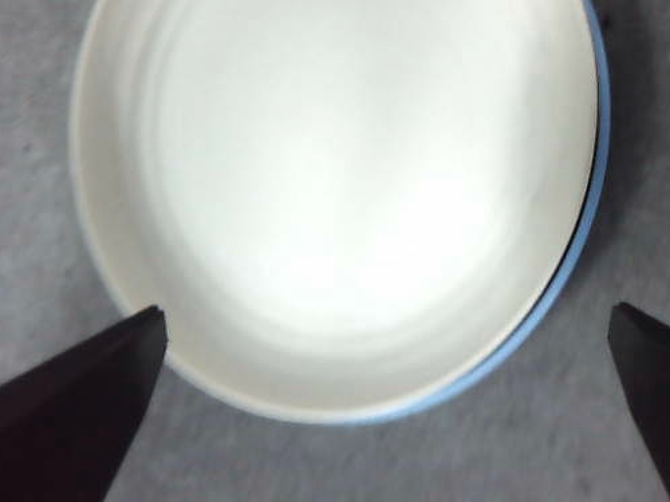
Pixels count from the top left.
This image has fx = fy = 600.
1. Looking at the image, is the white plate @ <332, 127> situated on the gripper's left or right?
Compared with the jaws, the white plate @ <332, 127> is off to the left.
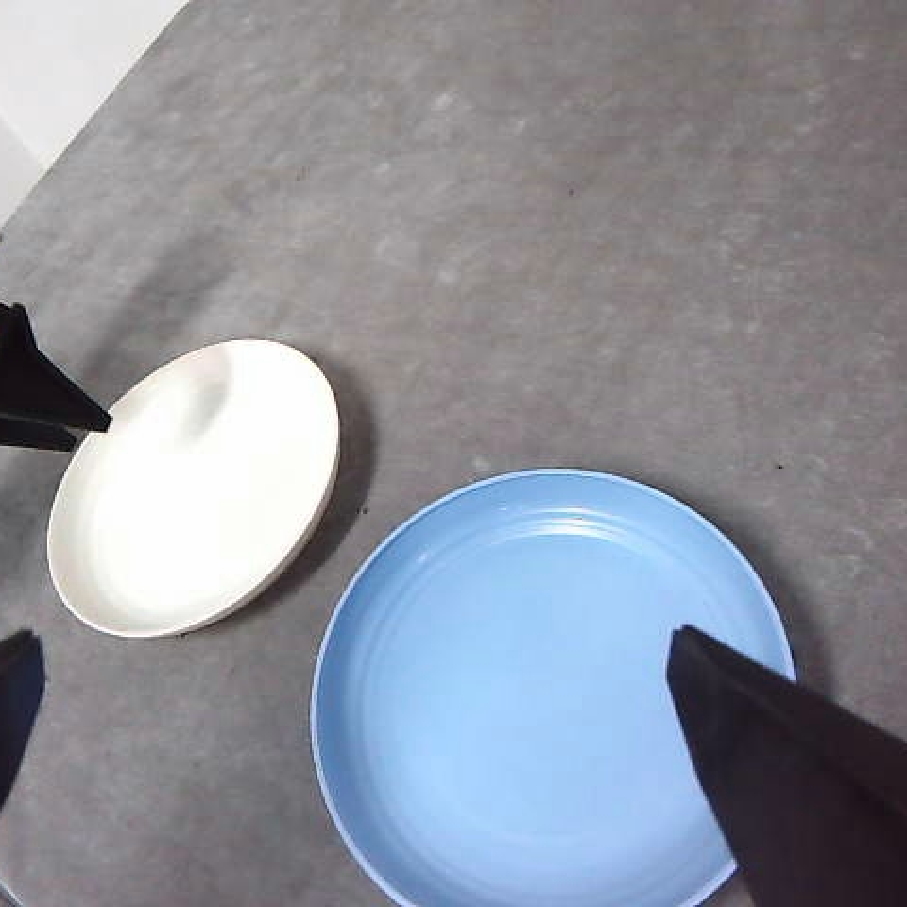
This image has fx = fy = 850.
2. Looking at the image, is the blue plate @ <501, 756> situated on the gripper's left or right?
Compared with the jaws, the blue plate @ <501, 756> is off to the right.
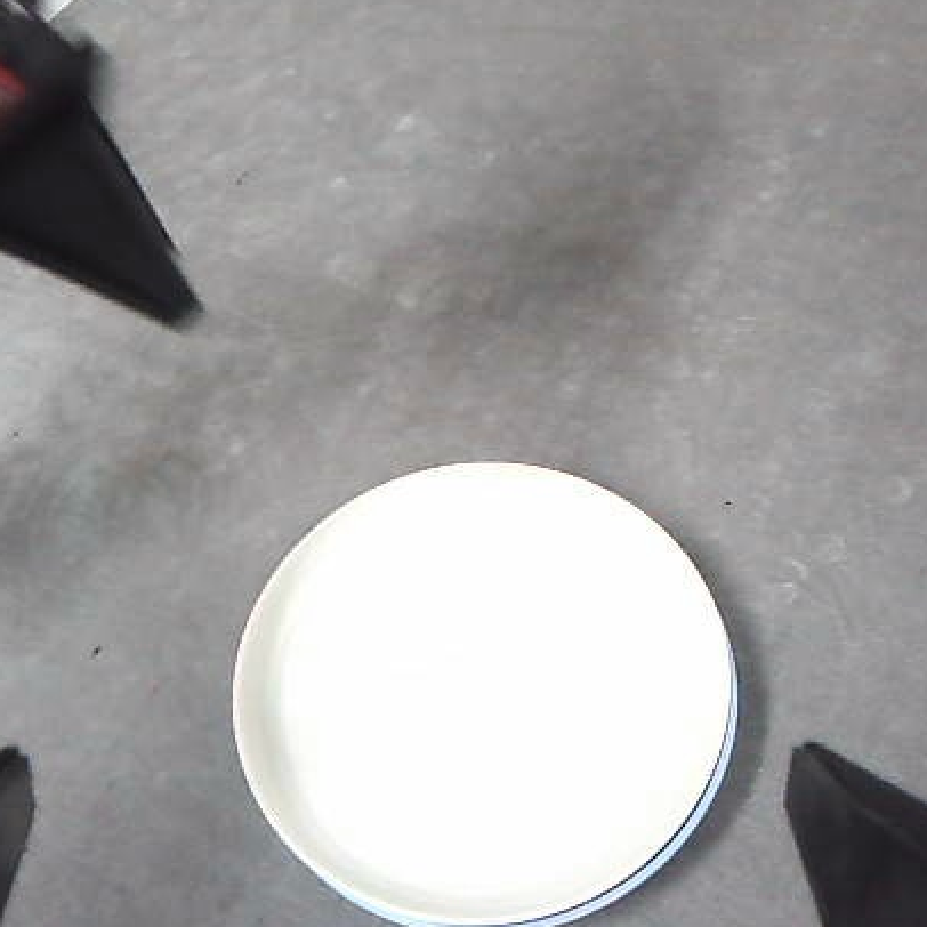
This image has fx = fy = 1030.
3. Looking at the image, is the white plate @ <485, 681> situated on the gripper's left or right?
Compared with the jaws, the white plate @ <485, 681> is off to the right.
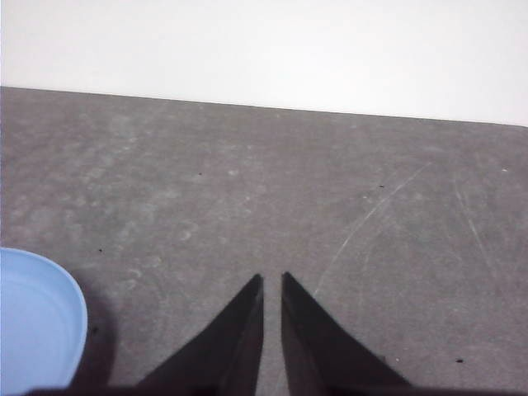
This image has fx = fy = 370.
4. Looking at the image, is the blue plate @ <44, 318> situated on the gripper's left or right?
Compared with the jaws, the blue plate @ <44, 318> is off to the left.
